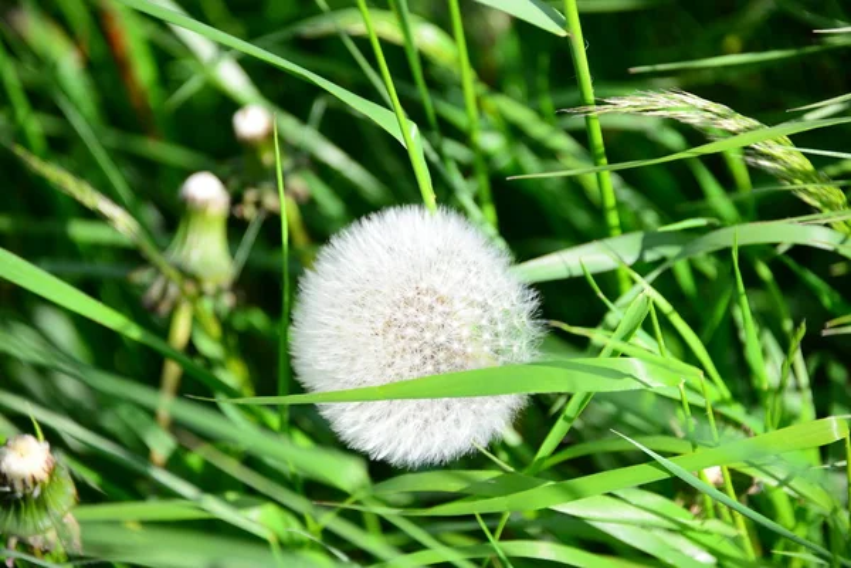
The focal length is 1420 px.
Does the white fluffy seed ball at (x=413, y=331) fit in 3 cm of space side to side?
no
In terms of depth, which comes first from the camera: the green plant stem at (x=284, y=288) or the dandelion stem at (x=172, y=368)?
green plant stem
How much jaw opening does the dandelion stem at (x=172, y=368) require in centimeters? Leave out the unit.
0.4
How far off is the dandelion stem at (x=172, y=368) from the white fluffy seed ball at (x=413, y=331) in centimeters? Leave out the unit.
10.9
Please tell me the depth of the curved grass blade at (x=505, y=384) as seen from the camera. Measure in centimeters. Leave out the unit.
21.8
